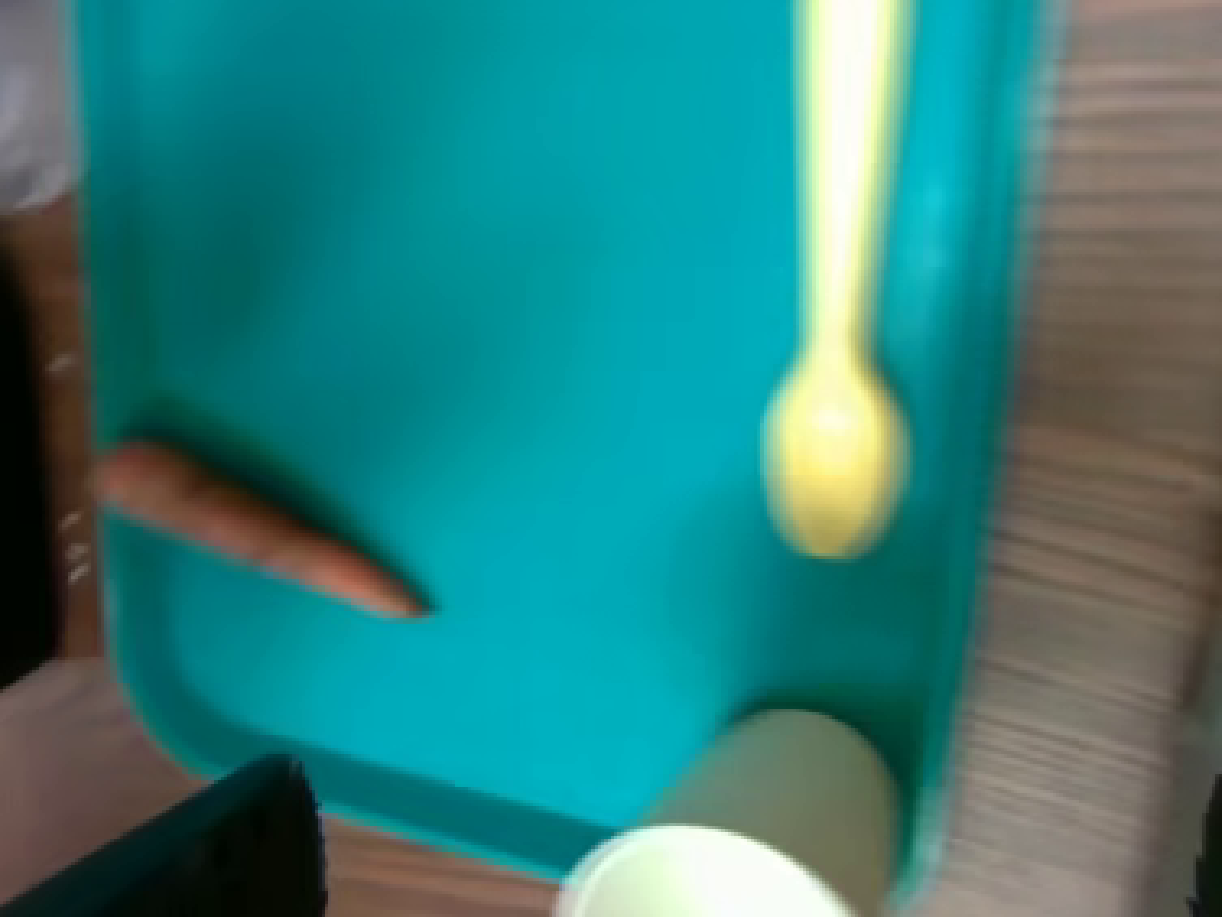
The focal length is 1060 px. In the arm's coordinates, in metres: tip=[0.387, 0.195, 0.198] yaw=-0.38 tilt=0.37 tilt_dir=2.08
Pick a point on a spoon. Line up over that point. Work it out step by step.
Spoon: pixel (836, 424)
Going straight down, the gripper lands at: (975, 431)
Gap right in the image ≈ -0.037 m
Gap up in the image ≈ -0.001 m
Image right, in the arm's axes = (cos(yaw), sin(yaw)) = (cos(-0.38), sin(-0.38)) = (0.929, -0.371)
Image up, in the arm's axes = (-sin(yaw), cos(yaw)) = (0.371, 0.929)
Move = gap right × image right + gap up × image up = -0.037 × (0.929, -0.371) + (-0.001) × (0.371, 0.929) = (-0.035, 0.013) m
Goal = tip + move = (0.387, 0.195) + (-0.035, 0.013) = (0.352, 0.208) m
Distance to move = √((-0.035)² + 0.013²) = 0.037 m
Lined up already (within 0.02 m)? 0.037 ≥ 0.02, so no
